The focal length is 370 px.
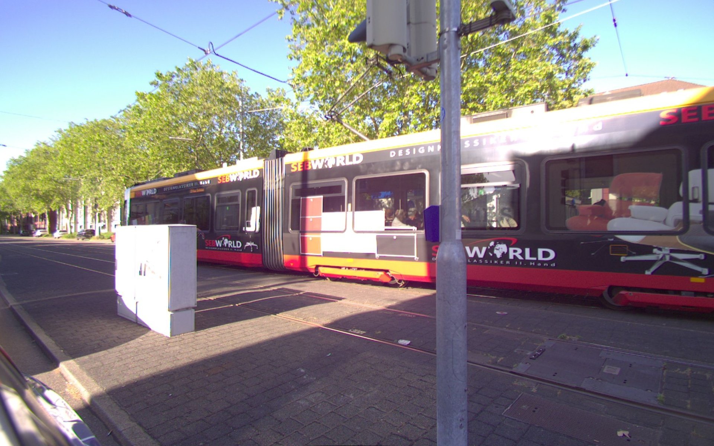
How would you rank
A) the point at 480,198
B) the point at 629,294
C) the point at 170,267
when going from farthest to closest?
the point at 480,198 > the point at 629,294 > the point at 170,267

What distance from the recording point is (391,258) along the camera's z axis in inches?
312

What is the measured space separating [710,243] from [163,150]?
33.5 metres

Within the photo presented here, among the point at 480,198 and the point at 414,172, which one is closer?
the point at 414,172

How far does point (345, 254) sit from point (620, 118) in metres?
5.66

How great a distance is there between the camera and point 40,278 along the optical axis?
10899 mm

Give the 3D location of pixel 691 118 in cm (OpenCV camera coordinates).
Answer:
(479, -142, 523)

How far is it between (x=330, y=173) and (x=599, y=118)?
214 inches

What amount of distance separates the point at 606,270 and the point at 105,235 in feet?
239

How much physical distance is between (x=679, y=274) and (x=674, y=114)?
2225mm

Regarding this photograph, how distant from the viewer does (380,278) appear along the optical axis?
8045mm

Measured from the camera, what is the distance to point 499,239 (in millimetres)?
6577

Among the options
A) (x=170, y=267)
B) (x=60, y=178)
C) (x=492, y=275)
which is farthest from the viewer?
(x=60, y=178)

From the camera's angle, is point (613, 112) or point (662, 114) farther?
point (613, 112)

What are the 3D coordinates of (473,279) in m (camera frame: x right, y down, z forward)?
(2.27, 1.04, 6.92)

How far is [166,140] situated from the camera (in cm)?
2831

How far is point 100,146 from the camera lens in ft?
122

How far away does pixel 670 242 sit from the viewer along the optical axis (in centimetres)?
530

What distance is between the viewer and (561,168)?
6.16m

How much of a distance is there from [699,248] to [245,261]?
9.80 meters

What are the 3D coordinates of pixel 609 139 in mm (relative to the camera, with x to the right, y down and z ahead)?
(3942, -1222, 5670)

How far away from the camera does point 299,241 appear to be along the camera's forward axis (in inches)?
370

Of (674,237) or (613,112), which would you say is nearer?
(674,237)
